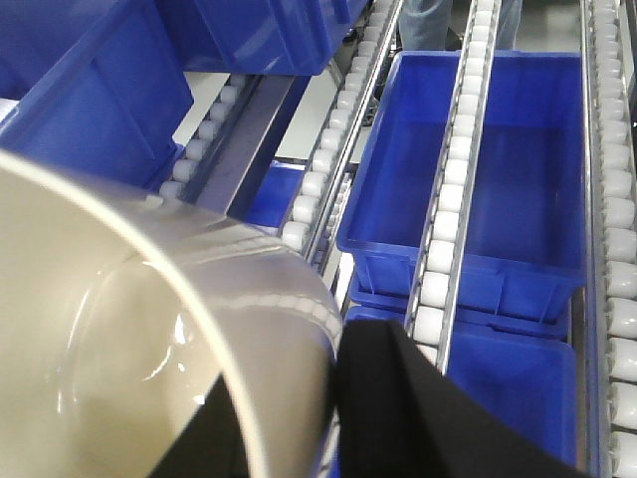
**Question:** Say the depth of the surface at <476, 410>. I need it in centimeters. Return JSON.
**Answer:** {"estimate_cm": 7.9}

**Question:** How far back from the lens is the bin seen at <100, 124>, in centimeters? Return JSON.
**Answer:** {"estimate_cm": 50.4}

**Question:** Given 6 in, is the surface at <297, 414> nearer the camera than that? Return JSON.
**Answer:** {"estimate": true}

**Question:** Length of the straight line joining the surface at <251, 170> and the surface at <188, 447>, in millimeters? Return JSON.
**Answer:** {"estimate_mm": 479}

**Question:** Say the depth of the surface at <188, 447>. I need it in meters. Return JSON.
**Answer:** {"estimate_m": 0.072}

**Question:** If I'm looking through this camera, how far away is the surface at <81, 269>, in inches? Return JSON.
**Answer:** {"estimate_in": 5.9}

